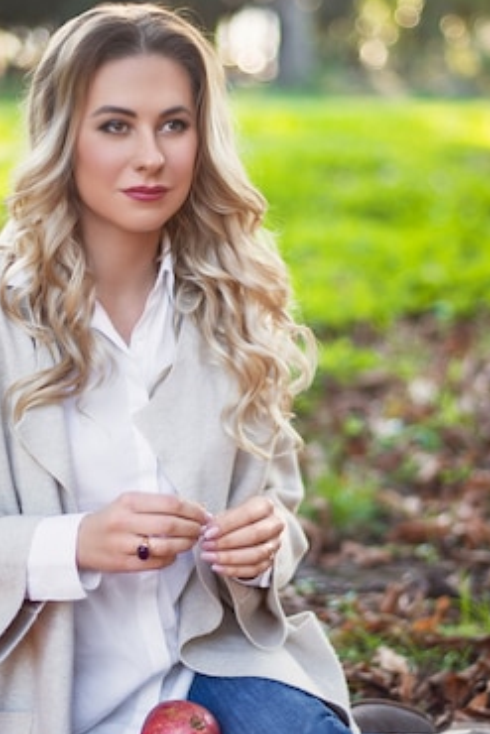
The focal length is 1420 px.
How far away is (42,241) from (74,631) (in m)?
0.78

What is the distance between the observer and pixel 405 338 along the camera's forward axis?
25.7 ft

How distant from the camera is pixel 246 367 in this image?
9.72 ft

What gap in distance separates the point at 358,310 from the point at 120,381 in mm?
5336

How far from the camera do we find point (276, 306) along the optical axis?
3164 mm

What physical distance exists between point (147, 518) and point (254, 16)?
36.2m

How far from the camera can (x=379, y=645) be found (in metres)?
4.11

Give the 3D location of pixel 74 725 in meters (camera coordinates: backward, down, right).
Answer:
(-2.79, 0.71, -0.34)

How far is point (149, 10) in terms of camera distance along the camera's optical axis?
2.92 m

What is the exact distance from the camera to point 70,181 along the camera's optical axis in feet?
9.57

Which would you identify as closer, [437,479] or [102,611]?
[102,611]

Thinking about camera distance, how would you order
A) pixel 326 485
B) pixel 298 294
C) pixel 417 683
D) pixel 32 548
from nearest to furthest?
pixel 32 548 < pixel 417 683 < pixel 326 485 < pixel 298 294

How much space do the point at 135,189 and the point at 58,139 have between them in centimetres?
19

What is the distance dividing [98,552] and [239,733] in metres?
0.55

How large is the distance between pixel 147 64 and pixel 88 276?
1.45 feet

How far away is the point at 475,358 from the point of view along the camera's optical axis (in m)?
7.34

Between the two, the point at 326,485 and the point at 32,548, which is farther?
the point at 326,485

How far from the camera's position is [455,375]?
6974mm

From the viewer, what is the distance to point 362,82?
35.1 metres

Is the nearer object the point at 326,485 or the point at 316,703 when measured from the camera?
the point at 316,703

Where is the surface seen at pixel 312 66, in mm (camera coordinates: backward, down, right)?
(-32847, -6891, 1547)

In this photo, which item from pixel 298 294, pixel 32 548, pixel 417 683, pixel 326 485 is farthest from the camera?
pixel 298 294

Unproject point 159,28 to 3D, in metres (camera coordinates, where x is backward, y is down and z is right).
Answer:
(-2.88, -0.68, -0.17)
